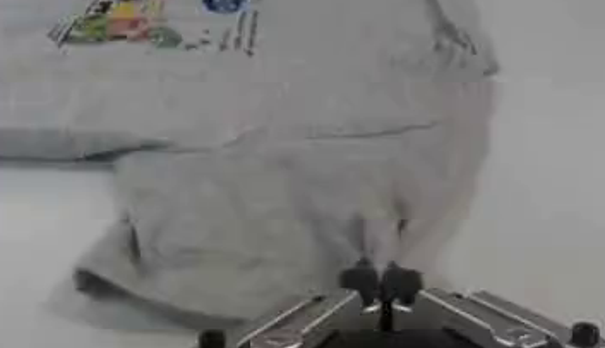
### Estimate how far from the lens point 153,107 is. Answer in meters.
0.344 meters

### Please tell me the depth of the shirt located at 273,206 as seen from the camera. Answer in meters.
0.265 meters

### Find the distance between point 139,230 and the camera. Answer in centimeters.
24.8 centimeters

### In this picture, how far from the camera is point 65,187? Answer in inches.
11.1 inches

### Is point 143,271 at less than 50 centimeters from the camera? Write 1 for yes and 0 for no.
1

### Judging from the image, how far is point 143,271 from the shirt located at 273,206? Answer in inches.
2.5 inches

